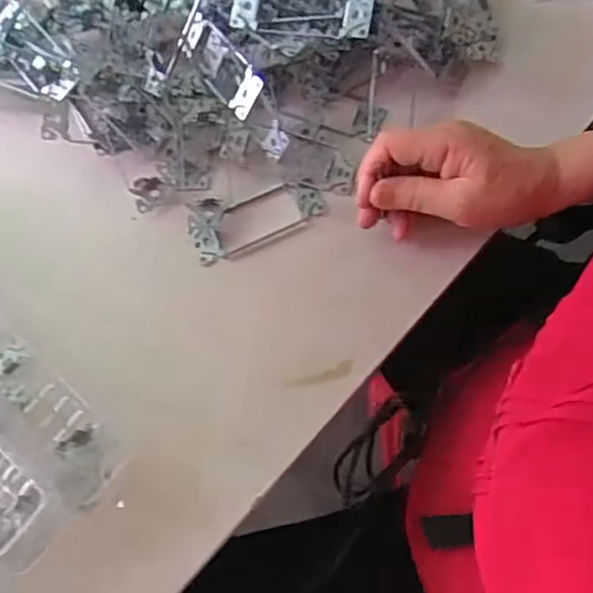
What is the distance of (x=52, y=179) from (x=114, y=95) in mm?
87

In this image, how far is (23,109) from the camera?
53.9 cm

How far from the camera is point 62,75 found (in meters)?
0.492

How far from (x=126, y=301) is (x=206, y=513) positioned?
0.163m

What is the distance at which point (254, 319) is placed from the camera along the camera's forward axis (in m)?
0.476

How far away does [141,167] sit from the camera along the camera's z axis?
50.2 centimetres

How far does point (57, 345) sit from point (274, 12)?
11.69 inches

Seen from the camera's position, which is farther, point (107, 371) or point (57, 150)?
point (57, 150)

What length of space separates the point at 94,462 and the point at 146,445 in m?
0.034

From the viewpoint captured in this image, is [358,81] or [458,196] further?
[358,81]

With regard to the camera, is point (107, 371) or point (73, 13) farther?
point (73, 13)

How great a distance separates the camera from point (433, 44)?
1.667 ft

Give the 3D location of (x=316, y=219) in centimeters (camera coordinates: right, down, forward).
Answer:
(1.5, -5.9, 49.6)

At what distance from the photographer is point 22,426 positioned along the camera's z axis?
16.78 inches

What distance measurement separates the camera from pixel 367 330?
47.2cm

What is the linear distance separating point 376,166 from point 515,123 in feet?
0.501

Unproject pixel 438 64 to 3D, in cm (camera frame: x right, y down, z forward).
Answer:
(11.1, -18.1, 50.4)

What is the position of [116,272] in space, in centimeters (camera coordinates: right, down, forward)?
(-13.7, -1.9, 49.6)

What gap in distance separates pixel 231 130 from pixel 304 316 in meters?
0.158

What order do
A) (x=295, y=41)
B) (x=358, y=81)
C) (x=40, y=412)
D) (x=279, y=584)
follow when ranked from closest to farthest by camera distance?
1. (x=40, y=412)
2. (x=295, y=41)
3. (x=358, y=81)
4. (x=279, y=584)

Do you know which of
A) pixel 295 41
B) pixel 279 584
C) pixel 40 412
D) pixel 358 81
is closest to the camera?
pixel 40 412

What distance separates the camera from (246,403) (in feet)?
1.493

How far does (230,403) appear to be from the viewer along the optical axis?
45.4 centimetres
